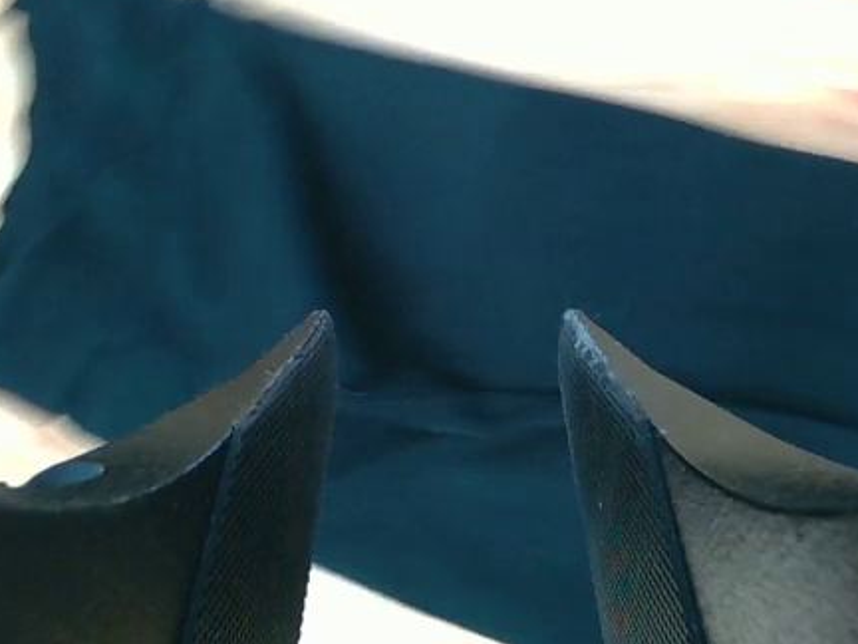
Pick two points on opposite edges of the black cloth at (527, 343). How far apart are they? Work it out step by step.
Actual size ≈ 20.6 cm
Edge pixels: (458, 621), (588, 100)
Apparent size = √((588 − 458)² + (621 − 100)²) = 537 px
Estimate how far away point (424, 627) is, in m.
0.31
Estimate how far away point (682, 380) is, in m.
0.27
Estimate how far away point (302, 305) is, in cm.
32.2
